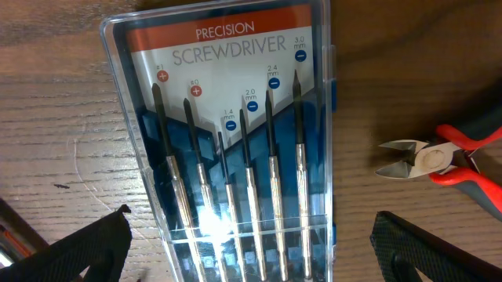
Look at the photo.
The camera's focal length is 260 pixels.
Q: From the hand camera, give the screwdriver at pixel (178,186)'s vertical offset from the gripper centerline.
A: Go 0.4 inches up.
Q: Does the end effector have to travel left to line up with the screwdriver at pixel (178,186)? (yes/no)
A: yes
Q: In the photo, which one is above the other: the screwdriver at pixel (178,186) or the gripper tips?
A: The screwdriver at pixel (178,186) appears above the gripper tips in the photo.
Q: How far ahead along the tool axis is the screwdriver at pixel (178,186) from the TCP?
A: Roughly 0.7 inches.
